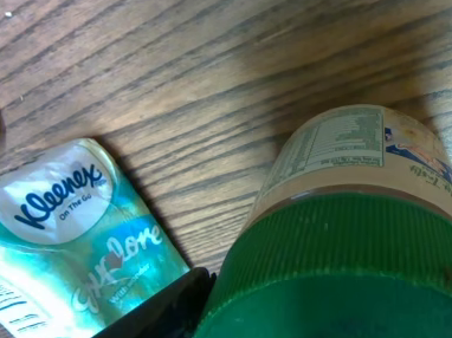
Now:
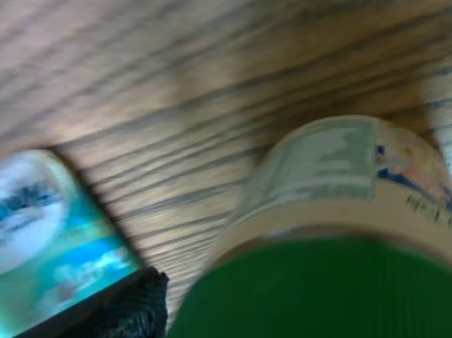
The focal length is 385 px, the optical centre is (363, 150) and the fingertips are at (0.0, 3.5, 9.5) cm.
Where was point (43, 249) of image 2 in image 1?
[96, 223]
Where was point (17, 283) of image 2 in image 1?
[76, 251]
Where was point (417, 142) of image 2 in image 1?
[418, 126]
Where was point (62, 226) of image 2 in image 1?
[111, 204]
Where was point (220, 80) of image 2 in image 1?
[247, 76]
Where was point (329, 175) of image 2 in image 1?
[347, 150]
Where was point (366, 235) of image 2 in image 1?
[379, 191]
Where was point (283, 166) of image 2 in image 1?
[307, 144]
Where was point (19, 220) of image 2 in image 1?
[78, 197]
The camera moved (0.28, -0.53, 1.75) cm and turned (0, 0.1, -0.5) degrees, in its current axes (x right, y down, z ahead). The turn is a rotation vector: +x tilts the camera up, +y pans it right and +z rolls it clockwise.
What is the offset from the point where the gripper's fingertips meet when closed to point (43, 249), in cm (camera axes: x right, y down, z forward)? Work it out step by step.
In image 1: (96, 223)
Lens distortion: small
Corrected for the turn = (96, 223) rotated by (0, -0.1, 0.5) degrees = (94, 221)
Disparity in x = 94 - 43 = 51 px
Pixels from centre = 94 - 363 = -269 px
Depth = (focal length × move right - pixels from centre × move ahead) / disparity = (385 × 0.28 - (-269) × 1.75) / 51 = (107.8 - (-470.75)) / 51 = 578.55 / 51 = 11.3 cm
Right of the camera = (x - centre x) × depth / focal length = (43 - 363) × 11.3 / 385 = -9.4 cm
Down from the camera = (y - centre y) × depth / focal length = (249 - 150) × 11.3 / 385 = 2.9 cm
Offset = (right, down, depth) - fingertips = (-9.4, 2.9, 11.3) - (0.0, 3.5, 9.5) = (-9.4, -0.6, 1.8) cm
Would closing now pinch that exact spot? no
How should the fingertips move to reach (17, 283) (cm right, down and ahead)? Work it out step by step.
In image 1: (76, 251)
Lens distortion: small
Corrected for the turn = (76, 251) rotated by (0, -0.1, 0.5) degrees = (74, 249)
Disparity in x = 74 - 17 = 57 px
Pixels from centre = 74 - 363 = -289 px
Depth = (focal length × move right - pixels from centre × move ahead) / disparity = (385 × 0.28 - (-289) × 1.75) / 57 = (107.8 - (-505.75)) / 57 = 613.55 / 57 = 10.8 cm
Right of the camera = (x - centre x) × depth / focal length = (17 - 363) × 10.8 / 385 = -9.7 cm
Down from the camera = (y - centre y) × depth / focal length = (283 - 150) × 10.8 / 385 = 3.7 cm
Offset = (right, down, depth) - fingertips = (-9.7, 3.7, 10.8) - (0.0, 3.5, 9.5) = (-9.7, 0.2, 1.3) cm
Would closing now pinch that exact spot? no
